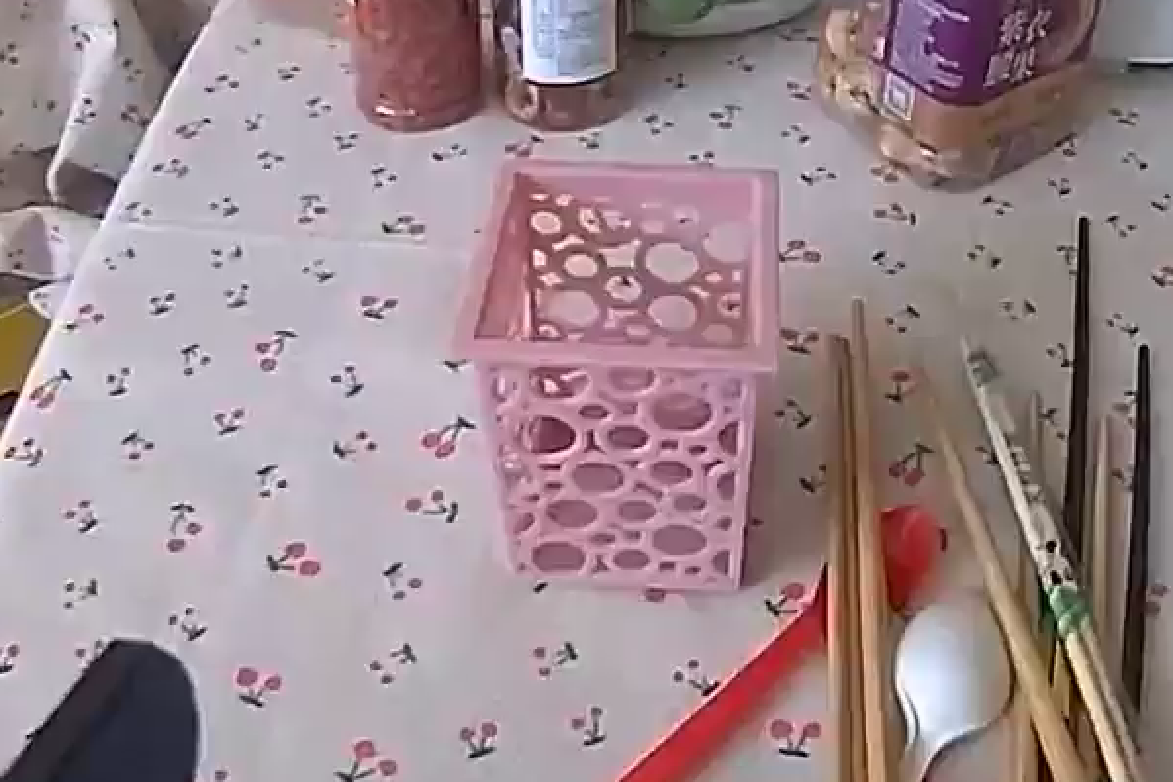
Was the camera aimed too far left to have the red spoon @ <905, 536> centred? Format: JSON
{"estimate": "yes"}
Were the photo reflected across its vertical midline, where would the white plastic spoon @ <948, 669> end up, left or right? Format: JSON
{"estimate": "left"}
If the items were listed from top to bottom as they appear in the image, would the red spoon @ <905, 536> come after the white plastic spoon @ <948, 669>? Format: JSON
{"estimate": "no"}
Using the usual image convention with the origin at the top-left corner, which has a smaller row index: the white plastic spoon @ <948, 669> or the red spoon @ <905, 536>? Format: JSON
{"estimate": "the red spoon"}
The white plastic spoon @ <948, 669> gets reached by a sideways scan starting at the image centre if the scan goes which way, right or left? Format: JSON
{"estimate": "right"}
